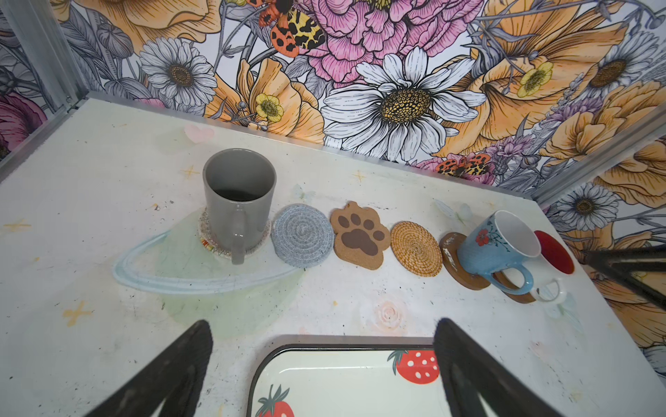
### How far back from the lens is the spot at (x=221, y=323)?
About 28.6 cm.

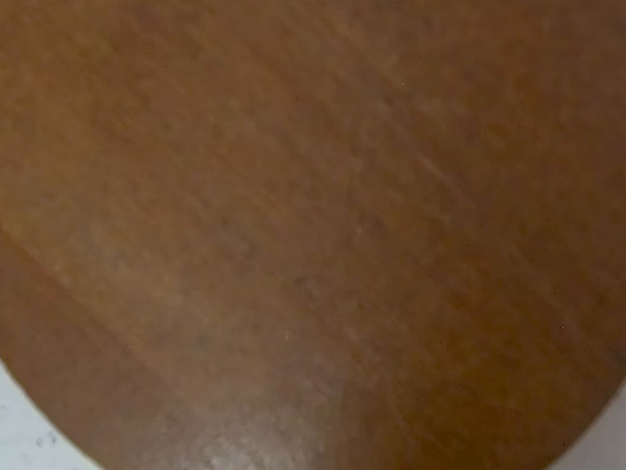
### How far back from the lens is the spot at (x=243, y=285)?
About 7.8 cm.

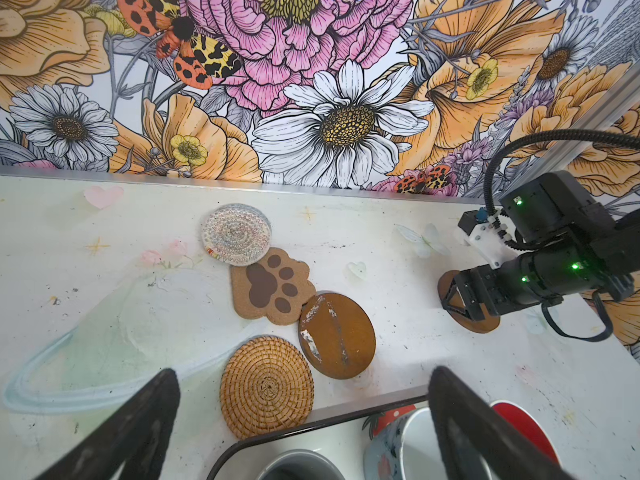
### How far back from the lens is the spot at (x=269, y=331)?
About 36.0 cm.

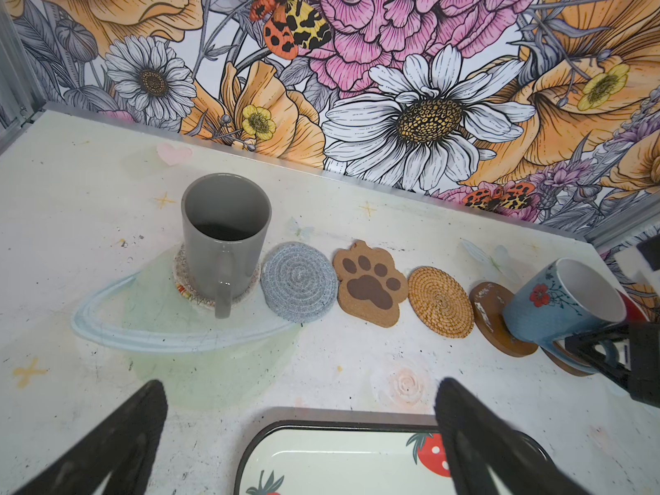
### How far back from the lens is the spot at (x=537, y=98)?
About 47.5 cm.

